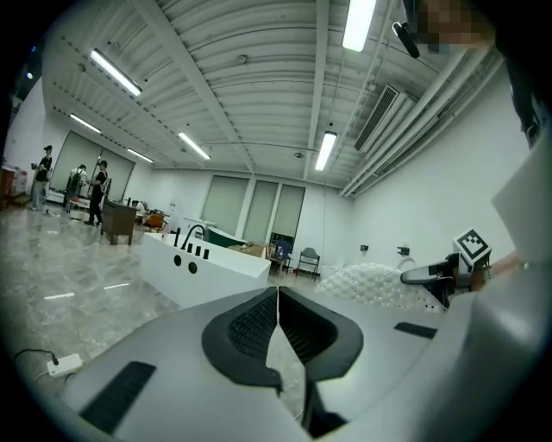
[request] checking depth order, the spot at pixel (247,133) or the spot at pixel (314,268) nearer the camera?
[reply] spot at pixel (247,133)
[request] which one is more distant the spot at pixel (212,184) or the spot at pixel (280,266)
[reply] spot at pixel (212,184)
[request] Now find how far the spot at pixel (280,266) is from the spot at pixel (314,268). (Unit: cm)
[reply] 126
[request] Which would the camera see as farther away: the spot at pixel (294,266) or the spot at pixel (335,155)?
[reply] spot at pixel (294,266)
[request] The spot at pixel (180,298) is how far from the camera, in cm?
[reply] 103
